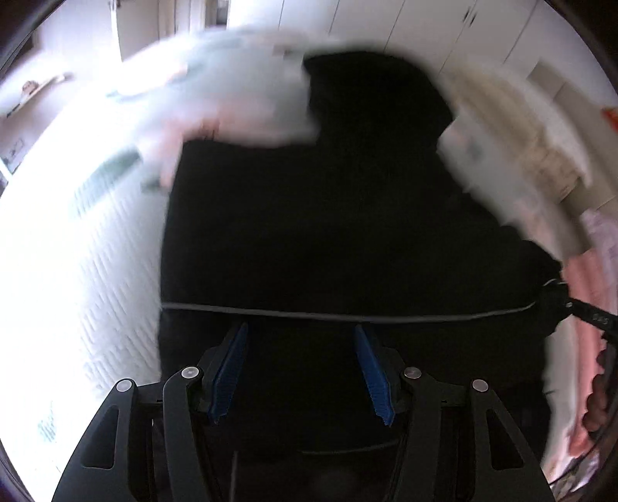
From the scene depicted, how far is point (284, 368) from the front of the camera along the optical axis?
12.5 centimetres

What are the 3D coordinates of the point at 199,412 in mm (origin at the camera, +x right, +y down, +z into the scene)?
(-34, 47, 60)

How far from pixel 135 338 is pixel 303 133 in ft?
0.992

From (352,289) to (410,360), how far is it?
0.207ft

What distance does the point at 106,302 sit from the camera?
15.5 centimetres

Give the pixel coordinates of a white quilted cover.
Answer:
[77,251]

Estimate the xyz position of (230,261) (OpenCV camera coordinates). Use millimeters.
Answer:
(-46, -1, 143)

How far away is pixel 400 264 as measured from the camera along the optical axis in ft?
0.532

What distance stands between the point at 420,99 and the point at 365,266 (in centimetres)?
31.3

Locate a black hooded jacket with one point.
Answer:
[309, 231]

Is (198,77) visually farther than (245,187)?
Yes

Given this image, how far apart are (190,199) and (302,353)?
13.2 cm

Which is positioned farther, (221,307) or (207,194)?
(207,194)

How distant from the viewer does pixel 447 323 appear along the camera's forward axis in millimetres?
152

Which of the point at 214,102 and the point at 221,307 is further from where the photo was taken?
the point at 214,102

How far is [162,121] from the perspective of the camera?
0.258 m

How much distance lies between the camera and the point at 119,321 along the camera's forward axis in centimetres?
15.3

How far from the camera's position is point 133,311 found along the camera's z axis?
15.9 centimetres

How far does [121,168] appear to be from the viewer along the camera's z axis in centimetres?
21.3
